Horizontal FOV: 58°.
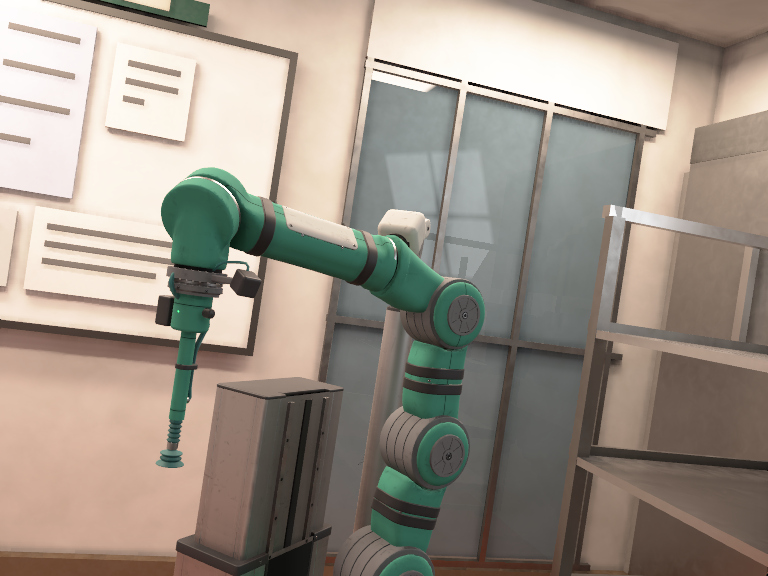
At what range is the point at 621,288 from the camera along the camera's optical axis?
134.98 inches

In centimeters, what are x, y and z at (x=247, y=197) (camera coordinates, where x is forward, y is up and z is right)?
(82.9, 10.9, -16.4)

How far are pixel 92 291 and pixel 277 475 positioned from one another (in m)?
1.941

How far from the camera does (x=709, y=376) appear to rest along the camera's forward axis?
294.4cm

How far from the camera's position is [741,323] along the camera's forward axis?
2.757 meters

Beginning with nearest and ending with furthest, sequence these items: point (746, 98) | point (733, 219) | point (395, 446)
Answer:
point (395, 446)
point (733, 219)
point (746, 98)

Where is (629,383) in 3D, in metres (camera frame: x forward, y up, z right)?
(3.502, -0.486, 1.248)

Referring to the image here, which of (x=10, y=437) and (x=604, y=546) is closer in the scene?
(x=10, y=437)

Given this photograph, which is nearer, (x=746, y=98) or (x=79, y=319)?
(x=79, y=319)

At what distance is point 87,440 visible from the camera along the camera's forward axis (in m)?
2.799

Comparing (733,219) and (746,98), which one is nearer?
(733,219)

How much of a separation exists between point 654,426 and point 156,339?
227.5 cm

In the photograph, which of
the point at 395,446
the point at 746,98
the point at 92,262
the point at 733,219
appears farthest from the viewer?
the point at 746,98

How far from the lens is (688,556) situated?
2912 mm

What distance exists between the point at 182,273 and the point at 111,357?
2.227 m

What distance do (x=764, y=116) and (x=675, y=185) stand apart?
70.1cm

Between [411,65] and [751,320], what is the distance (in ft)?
5.865

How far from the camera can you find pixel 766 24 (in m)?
3.238

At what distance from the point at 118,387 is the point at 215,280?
2.259 metres

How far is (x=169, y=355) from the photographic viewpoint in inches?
113.10

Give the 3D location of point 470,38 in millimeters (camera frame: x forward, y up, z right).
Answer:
(3147, 1140, 395)

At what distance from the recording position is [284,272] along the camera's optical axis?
117.71 inches

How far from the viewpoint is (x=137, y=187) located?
2.752 meters
